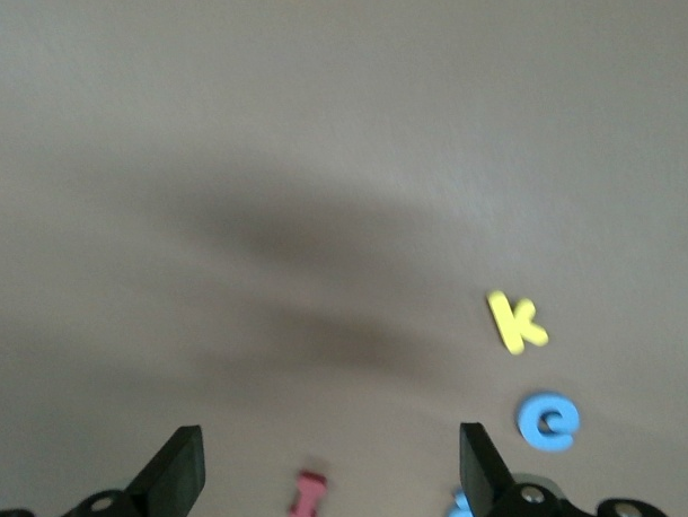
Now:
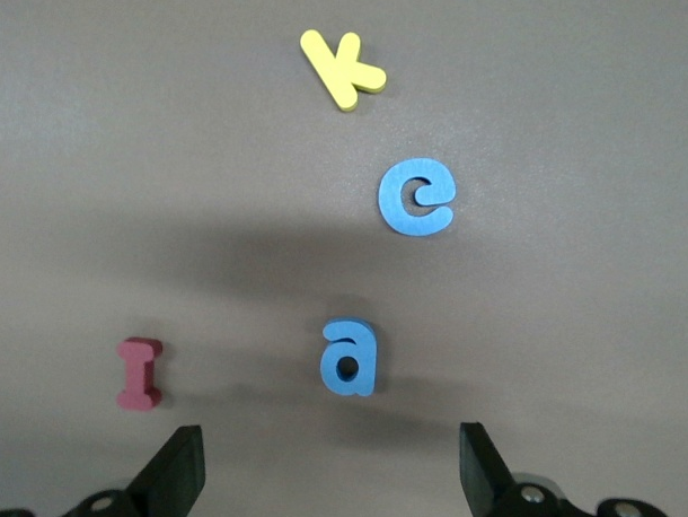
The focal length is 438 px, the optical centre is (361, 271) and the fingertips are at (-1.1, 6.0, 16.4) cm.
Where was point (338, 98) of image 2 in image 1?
[508, 342]
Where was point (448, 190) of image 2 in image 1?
[573, 425]
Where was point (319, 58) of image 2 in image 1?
[503, 315]
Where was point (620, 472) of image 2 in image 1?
out of view
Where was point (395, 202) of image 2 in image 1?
[532, 423]
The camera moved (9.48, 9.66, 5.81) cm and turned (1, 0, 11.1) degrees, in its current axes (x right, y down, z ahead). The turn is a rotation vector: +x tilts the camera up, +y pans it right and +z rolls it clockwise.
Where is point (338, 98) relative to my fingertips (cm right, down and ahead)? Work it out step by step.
Match in image 1: (508, 342)
Lens distortion: small
Without the rotation = (508, 342) rotated by (-1, 0, -11.1) degrees = (520, 320)
Shift in y = 320 - 98 = 222 px
Pixels from centre = 320 - 271 = 49 px
Depth = (focal length * move down - pixels from centre * move ahead) / shift = (438 * 9.66 - 49 * 5.81) / 222 = (4231.08 - 284.69) / 222 = 3946.39 / 222 = 17.8 cm
Right of the camera = (x - centre x) * depth / focal length = (338 - 361) * 17.8 / 438 = -0.9 cm
Down from the camera = (y - centre y) * depth / focal length = (98 - 271) * 17.8 / 438 = -7.0 cm
From the fingertips = (right, down, depth) - fingertips = (-0.9, -7.0, 17.8) - (-1.1, 6.0, 16.4) = (0.2, -13.0, 1.4) cm
Between the fingers? no
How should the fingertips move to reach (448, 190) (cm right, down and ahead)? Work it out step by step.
Match in image 1: (573, 425)
Lens distortion: small
Without the rotation = (573, 425) rotated by (-1, 0, -11.1) degrees = (601, 390)
Shift in y = 390 - 190 = 200 px
Pixels from centre = 390 - 271 = 119 px
Depth = (focal length * move down - pixels from centre * move ahead) / shift = (438 * 9.66 - 119 * 5.81) / 200 = (4231.08 - 691.39) / 200 = 3539.69 / 200 = 17.7 cm
Right of the camera = (x - centre x) * depth / focal length = (448 - 361) * 17.7 / 438 = 3.5 cm
Down from the camera = (y - centre y) * depth / focal length = (190 - 271) * 17.7 / 438 = -3.3 cm
From the fingertips = (right, down, depth) - fingertips = (3.5, -3.3, 17.7) - (-1.1, 6.0, 16.4) = (4.6, -9.3, 1.3) cm
Between the fingers? no
